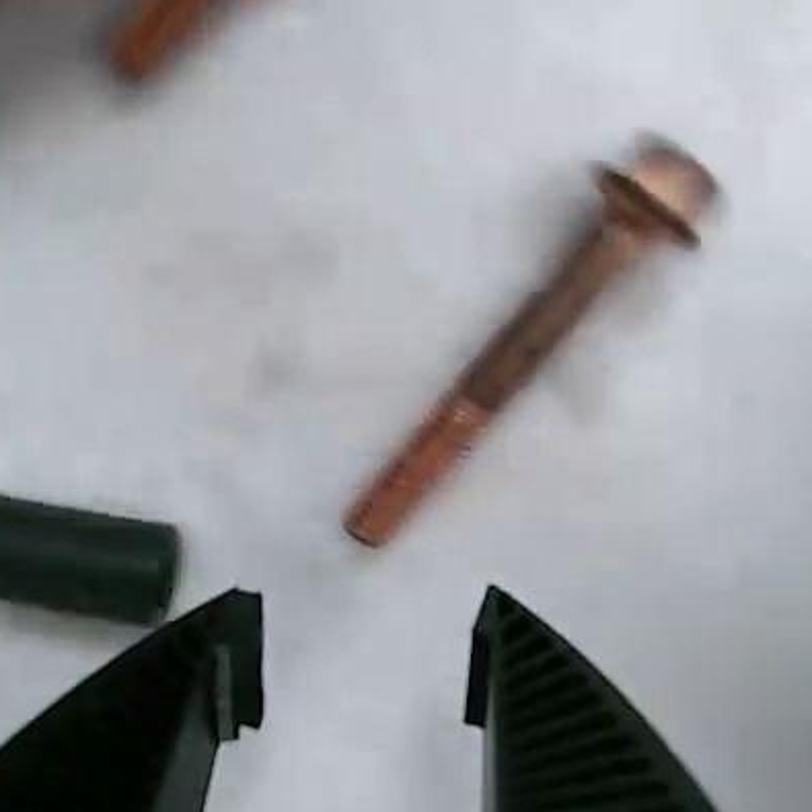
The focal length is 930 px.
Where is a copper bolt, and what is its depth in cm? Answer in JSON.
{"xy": [529, 342], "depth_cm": 15.1}
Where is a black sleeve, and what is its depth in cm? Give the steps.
Position in the image: (70, 558)
Edges: (60, 610), (77, 509)
Size in the image = sqrt((77 - 60)^2 + (610 - 509)^2) = 102 px
True size: about 1.8 cm
Distance = focal length * true size / size in the image = 930 * 1.8 / 102 = 16.4 cm
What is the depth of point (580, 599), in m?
0.160
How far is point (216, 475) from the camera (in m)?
0.167
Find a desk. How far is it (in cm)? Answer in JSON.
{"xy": [800, 510], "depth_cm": 15.3}
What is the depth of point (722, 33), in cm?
14.7
